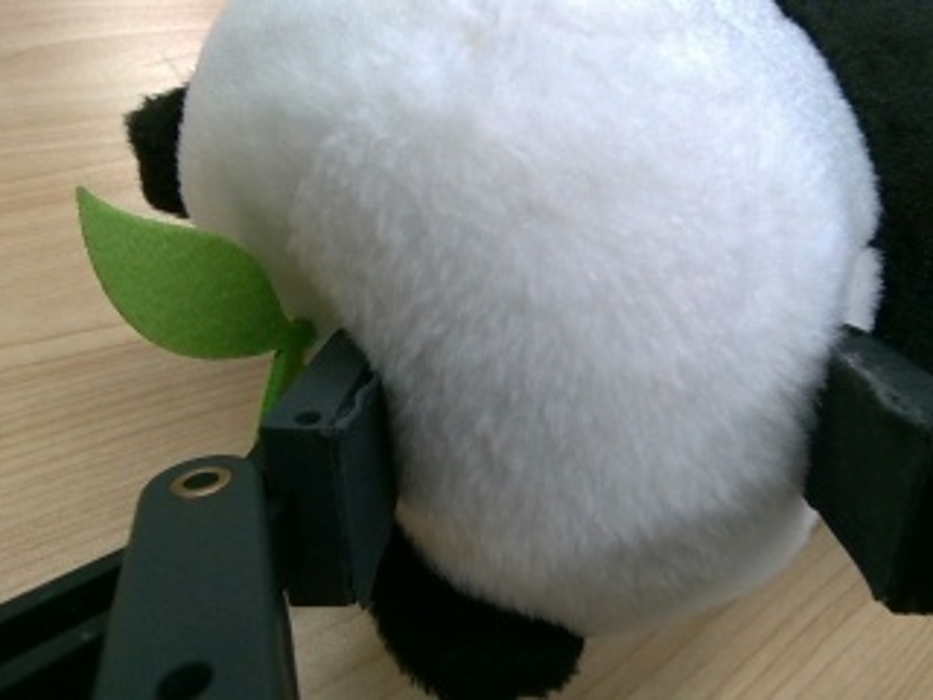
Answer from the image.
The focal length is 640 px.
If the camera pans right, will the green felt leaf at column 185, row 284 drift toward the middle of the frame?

No

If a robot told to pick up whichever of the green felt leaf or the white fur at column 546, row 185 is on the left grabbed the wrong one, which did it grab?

The white fur

